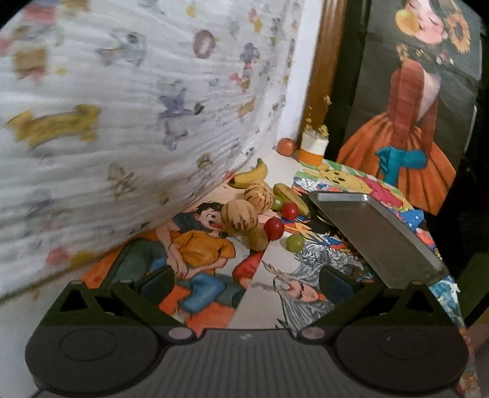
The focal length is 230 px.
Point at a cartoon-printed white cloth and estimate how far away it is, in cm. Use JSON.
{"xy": [122, 107], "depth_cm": 14.8}
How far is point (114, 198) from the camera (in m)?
0.178
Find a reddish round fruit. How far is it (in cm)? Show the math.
Pixel: (286, 146)
Edges: (277, 143), (295, 151)
Size in pixels = sqrt((295 - 277)^2 + (151 - 143)^2) = 20 px
Physical size: about 6.4 cm
Depth = focal length * physical size / size in pixels = 230 * 6.4 / 20 = 73.6 cm
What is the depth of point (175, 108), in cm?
20.5
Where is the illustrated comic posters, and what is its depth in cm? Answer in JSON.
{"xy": [196, 254], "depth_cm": 26.3}
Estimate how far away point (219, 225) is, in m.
0.328
